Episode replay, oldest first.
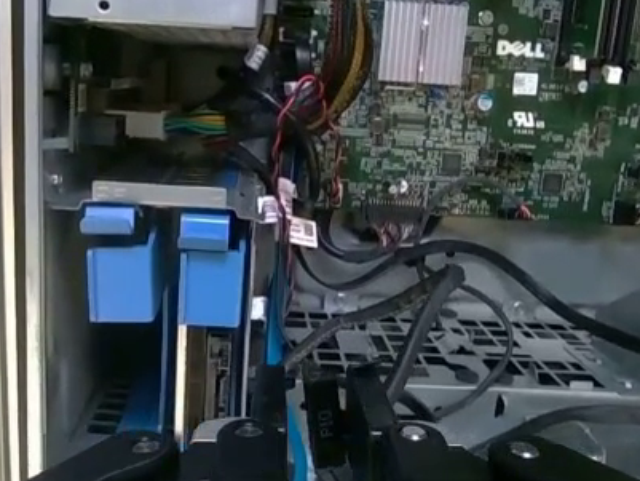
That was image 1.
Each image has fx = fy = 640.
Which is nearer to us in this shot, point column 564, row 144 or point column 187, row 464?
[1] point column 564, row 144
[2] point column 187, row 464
[2]
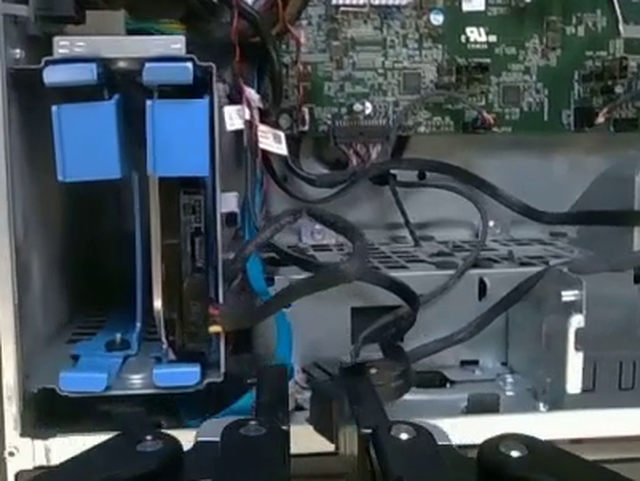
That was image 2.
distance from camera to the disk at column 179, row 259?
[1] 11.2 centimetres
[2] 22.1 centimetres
[2]
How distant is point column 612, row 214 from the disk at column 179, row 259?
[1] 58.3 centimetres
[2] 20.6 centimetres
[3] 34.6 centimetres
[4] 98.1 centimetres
[2]
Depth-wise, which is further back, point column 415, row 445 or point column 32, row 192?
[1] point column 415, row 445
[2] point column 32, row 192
[2]
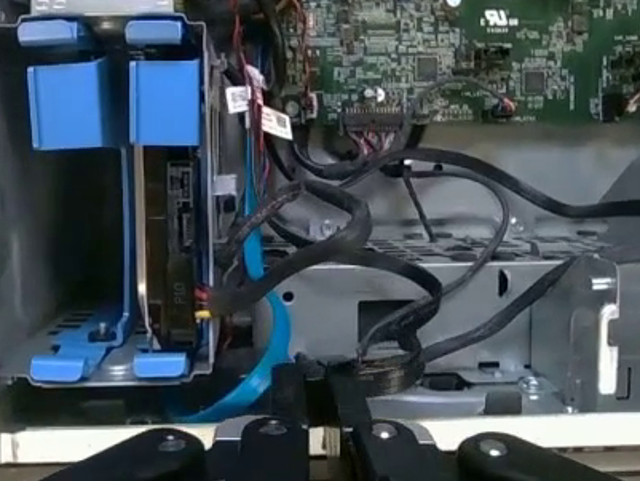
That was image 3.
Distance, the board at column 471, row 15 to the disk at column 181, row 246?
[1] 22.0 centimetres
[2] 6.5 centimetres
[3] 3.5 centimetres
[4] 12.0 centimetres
[1]
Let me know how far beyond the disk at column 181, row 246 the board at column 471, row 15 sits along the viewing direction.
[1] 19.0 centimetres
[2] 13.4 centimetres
[2]
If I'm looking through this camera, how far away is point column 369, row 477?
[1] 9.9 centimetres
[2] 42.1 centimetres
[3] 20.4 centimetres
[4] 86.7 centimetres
[1]
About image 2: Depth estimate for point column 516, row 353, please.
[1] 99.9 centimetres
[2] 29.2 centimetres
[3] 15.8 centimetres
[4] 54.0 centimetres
[2]
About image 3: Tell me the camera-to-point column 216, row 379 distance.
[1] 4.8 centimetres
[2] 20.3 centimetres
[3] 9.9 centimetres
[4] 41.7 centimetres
[2]
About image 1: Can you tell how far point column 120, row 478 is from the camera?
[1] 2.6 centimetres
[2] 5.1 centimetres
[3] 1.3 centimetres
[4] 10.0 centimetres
[4]
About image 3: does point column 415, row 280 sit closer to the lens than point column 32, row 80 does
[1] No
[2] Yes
[1]
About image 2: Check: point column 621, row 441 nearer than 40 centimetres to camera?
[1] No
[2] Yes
[2]
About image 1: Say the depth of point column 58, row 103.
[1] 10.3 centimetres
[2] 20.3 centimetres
[2]
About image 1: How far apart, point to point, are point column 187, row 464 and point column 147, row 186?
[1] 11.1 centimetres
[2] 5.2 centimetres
[1]
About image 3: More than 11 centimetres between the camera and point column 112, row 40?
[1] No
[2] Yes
[2]
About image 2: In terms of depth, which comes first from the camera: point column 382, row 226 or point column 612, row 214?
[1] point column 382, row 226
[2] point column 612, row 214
[2]
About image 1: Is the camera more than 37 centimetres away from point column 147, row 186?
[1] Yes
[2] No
[2]
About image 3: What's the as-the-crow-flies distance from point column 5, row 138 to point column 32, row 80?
2.8 centimetres
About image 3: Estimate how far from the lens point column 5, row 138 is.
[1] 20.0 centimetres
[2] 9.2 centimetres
[1]
